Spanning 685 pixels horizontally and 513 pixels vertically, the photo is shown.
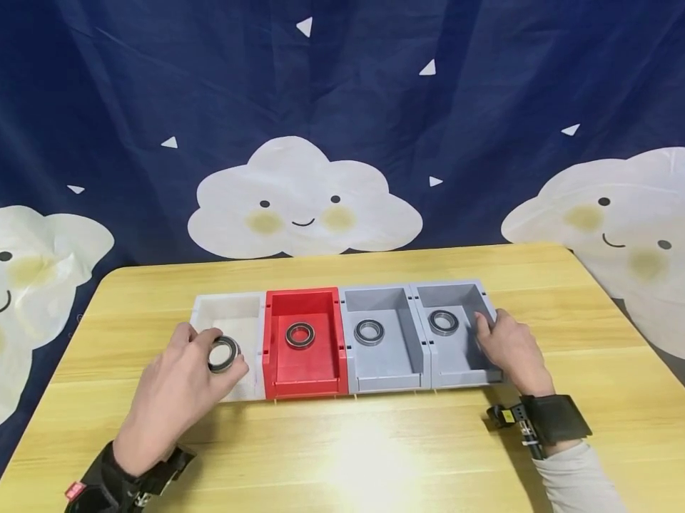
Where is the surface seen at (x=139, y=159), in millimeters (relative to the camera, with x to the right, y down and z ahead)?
(-323, -171, 513)

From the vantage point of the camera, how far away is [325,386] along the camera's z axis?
1.627 feet

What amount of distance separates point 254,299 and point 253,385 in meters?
0.157

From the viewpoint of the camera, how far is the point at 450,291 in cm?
63.1

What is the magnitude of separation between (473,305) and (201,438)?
491 millimetres

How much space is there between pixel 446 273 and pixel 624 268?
0.982 feet

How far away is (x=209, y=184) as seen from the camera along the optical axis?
571 millimetres

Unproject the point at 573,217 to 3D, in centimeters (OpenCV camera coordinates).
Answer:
(45.0, -8.5, 68.7)

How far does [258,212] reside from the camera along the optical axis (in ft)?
2.058

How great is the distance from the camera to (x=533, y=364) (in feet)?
1.489

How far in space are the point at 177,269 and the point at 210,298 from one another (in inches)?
7.48

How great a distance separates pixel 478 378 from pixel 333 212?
39.3cm

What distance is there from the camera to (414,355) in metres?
0.574

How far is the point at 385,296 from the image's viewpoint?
593 millimetres

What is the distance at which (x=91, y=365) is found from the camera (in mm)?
555

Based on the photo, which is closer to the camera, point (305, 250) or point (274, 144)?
point (274, 144)

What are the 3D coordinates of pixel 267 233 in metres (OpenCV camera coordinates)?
(-0.153, -0.053, 0.668)

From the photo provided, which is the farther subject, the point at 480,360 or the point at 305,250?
the point at 305,250

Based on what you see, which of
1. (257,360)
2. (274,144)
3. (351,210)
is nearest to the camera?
(257,360)

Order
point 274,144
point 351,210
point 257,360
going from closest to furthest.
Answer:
point 257,360 < point 274,144 < point 351,210

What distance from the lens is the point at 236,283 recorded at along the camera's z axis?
2.186 ft

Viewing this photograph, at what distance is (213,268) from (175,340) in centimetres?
37.0

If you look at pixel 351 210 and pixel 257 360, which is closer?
pixel 257 360
